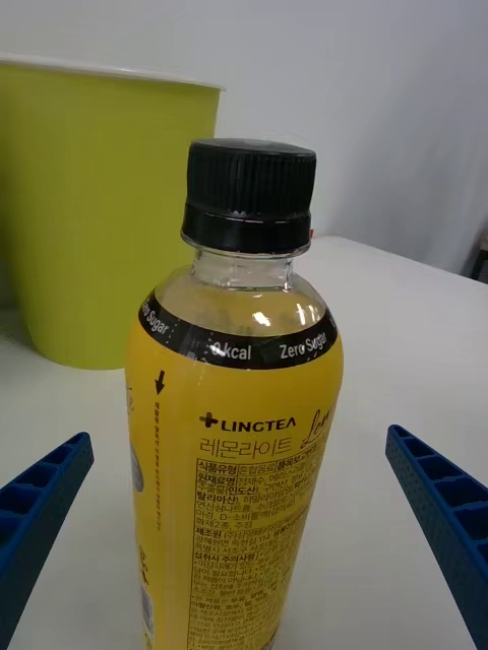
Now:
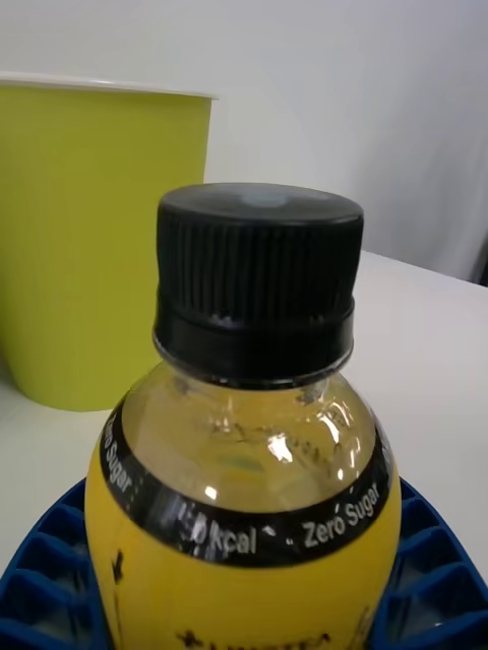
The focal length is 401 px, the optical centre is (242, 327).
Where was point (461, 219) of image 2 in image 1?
[450, 215]
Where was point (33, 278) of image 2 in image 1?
[58, 244]
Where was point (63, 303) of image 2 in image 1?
[84, 267]
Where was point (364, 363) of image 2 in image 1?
[351, 336]
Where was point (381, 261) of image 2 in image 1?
[372, 250]
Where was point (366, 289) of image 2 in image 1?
[356, 275]
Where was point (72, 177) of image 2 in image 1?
[98, 153]
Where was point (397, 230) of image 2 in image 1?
[388, 222]
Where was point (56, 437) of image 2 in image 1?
[73, 389]
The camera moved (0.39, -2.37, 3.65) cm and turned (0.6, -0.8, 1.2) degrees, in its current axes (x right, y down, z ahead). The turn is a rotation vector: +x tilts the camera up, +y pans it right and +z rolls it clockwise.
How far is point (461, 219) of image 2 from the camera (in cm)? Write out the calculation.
In image 1: (450, 215)
Lens distortion: small
With the camera's turn undone = (450, 215) rotated by (-0.6, 0.8, -1.2) degrees = (454, 214)
Disparity in x = 454 - 461 = -7 px, too small to triangulate
Depth ~ 108.1 cm
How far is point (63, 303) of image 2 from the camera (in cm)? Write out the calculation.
In image 1: (84, 267)
Lens distortion: small
With the camera's turn undone = (84, 267) rotated by (-0.6, 0.8, -1.2) degrees = (89, 275)
Disparity in y = 275 - 303 = -28 px
Pixels from centre = 275 - 327 = -52 px
Depth = (focal length * move down - pixels from centre * move ahead) / disparity = (401 * (-2.37) - (-52) * 3.65) / (-28) = (-950.37 - (-189.8)) / (-28) = -760.57 / (-28) = 27.2 cm
